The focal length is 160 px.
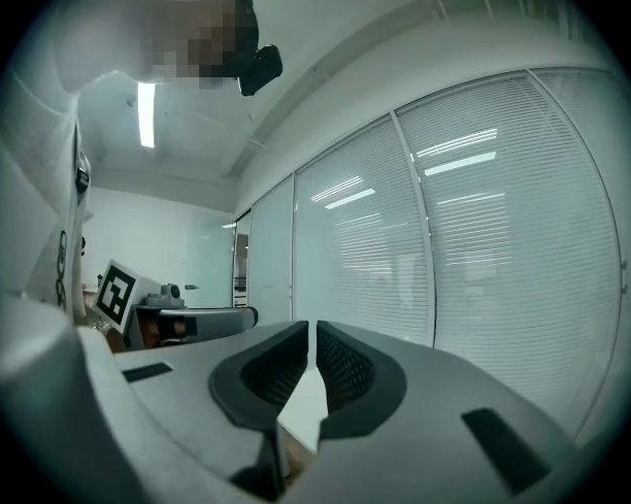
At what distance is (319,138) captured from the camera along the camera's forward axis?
1313 millimetres

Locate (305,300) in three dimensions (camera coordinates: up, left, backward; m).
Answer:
(-0.390, 0.079, -1.220)

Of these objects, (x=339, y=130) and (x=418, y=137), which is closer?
(x=418, y=137)

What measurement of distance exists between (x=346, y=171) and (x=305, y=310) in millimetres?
1129

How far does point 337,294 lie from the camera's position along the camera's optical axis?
1016 mm

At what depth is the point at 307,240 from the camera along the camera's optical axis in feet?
4.211

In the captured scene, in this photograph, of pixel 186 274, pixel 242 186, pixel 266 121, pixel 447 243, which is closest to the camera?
pixel 447 243

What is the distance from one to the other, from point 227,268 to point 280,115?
288.1 centimetres

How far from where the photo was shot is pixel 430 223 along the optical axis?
2.129 feet

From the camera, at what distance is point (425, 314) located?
2.062ft

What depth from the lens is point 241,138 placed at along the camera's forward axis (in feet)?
6.773

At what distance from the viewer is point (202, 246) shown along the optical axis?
8.610 feet

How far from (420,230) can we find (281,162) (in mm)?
1787

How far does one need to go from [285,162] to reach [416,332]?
2.053 metres

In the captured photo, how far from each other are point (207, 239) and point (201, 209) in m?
0.631

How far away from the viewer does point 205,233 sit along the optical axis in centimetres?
268.1

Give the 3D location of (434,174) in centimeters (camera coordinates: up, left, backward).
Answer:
(39.8, -61.4, -63.3)

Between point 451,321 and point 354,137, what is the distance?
1.350m

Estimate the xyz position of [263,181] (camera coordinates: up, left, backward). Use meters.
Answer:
(1.034, 0.772, -2.122)

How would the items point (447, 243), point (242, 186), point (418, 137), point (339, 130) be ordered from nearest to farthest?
point (447, 243) → point (418, 137) → point (339, 130) → point (242, 186)

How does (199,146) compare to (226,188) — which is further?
(226,188)

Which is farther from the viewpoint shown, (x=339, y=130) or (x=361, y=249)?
(x=339, y=130)

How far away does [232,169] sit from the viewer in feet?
9.894
